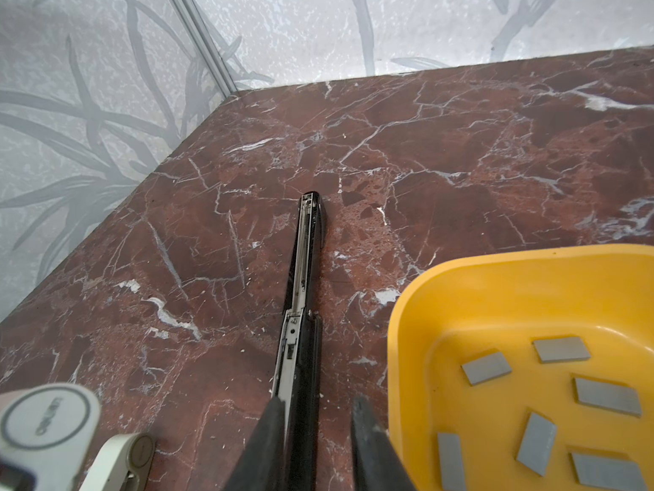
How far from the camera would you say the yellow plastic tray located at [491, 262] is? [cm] 17.5 cm
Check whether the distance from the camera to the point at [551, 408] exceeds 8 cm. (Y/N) Y
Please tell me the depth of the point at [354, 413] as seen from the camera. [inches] 3.3 in
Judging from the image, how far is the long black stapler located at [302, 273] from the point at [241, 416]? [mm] 122 mm
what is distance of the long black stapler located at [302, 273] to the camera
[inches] 10.4 in
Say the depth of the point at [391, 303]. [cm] 25.0 cm
